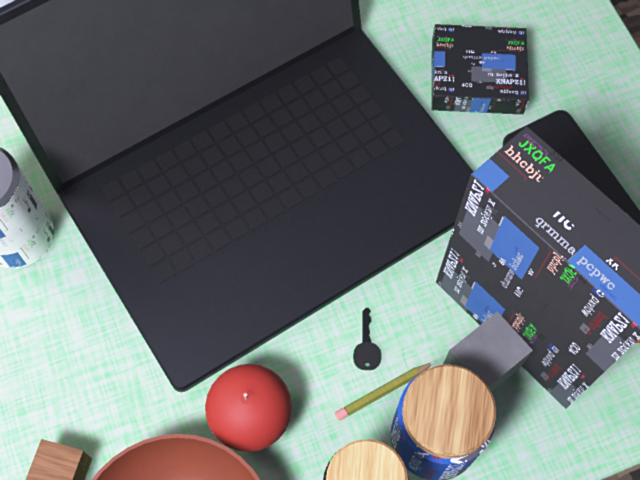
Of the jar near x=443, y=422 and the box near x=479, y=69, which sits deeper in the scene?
The box
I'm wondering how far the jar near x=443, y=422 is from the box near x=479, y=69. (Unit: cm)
~36.8 centimeters
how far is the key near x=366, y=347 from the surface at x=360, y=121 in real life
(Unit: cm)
~21.9 centimeters
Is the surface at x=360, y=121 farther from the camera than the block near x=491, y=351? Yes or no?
Yes
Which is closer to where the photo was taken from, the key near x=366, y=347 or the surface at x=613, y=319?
The surface at x=613, y=319
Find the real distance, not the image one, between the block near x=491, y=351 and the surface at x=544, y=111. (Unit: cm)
~27.6 centimeters
